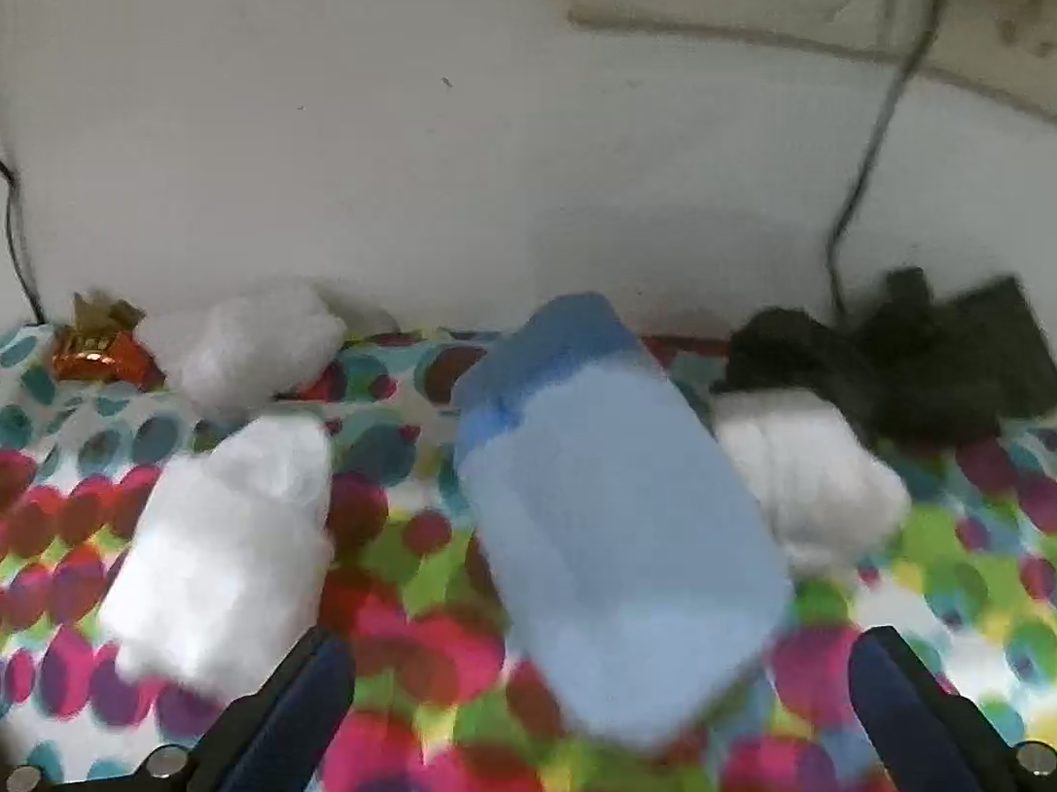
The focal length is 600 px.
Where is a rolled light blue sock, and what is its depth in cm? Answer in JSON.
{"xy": [613, 520], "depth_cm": 12.2}
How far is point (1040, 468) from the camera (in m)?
0.19
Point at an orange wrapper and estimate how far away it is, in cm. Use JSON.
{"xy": [95, 358], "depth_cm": 20.1}
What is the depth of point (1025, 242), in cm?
16.5
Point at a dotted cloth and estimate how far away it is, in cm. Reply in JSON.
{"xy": [1042, 629], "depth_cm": 14.8}
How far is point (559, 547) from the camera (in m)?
0.13
